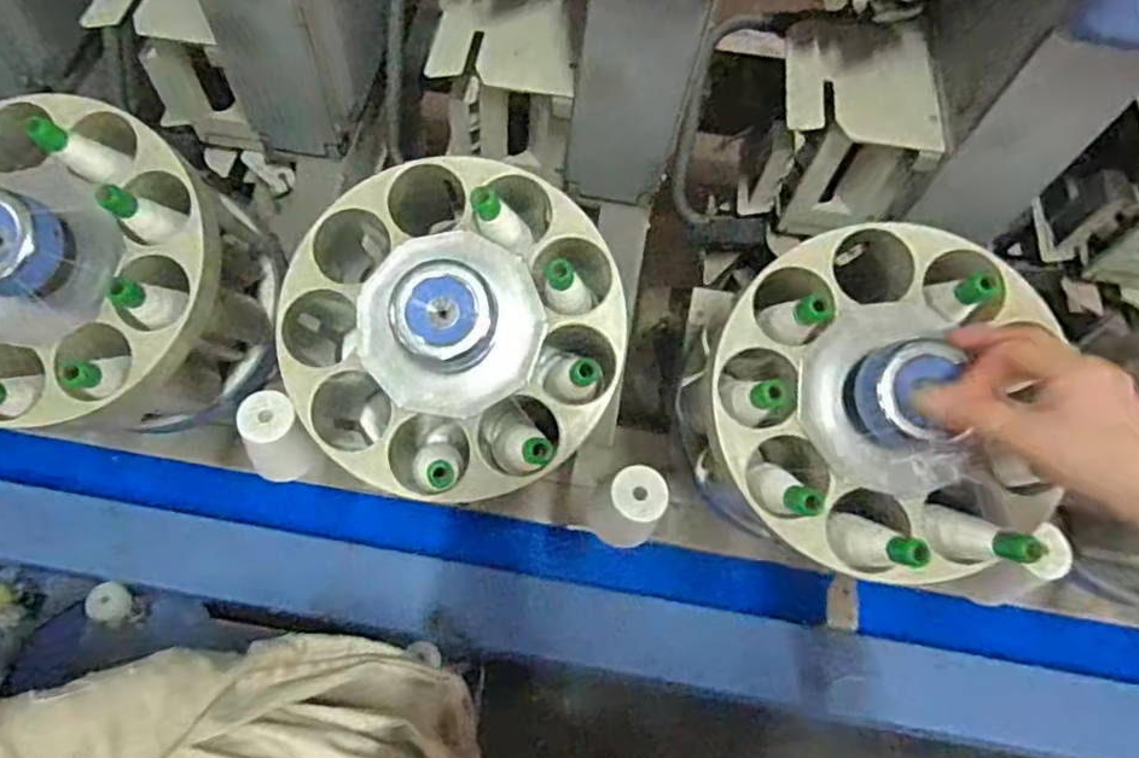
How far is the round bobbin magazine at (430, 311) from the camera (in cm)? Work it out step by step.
Edge pixels: (275, 331), (627, 331)
Physical span ~ 25.1 cm
Span in pixels = 627 - 275 = 352 px
Focal length ~ 720 px
Depth = focal length * physical span / span in pixels = 720 * 25.1 / 352 = 51.3 cm
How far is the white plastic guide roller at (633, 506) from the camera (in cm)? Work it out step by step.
Edge pixels: (629, 465), (629, 549)
Physical span ~ 7.1 cm
Span in pixels = 549 - 465 = 84 px
Depth = focal length * physical span / span in pixels = 720 * 7.1 / 84 = 60.9 cm
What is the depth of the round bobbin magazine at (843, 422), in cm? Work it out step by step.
Edge pixels: (701, 332), (1056, 330)
Physical span ~ 24.9 cm
Span in pixels = sqrt((1056 - 701)**2 + (332 - 330)**2) = 355 px
Depth = focal length * physical span / span in pixels = 720 * 24.9 / 355 = 50.5 cm
